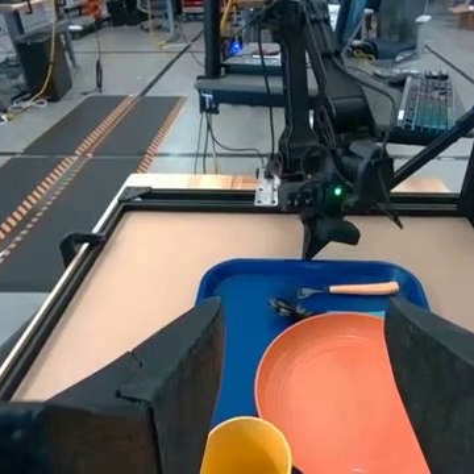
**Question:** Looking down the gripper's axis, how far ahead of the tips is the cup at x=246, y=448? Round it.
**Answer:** 24 centimetres

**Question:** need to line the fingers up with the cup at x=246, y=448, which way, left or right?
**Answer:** Left

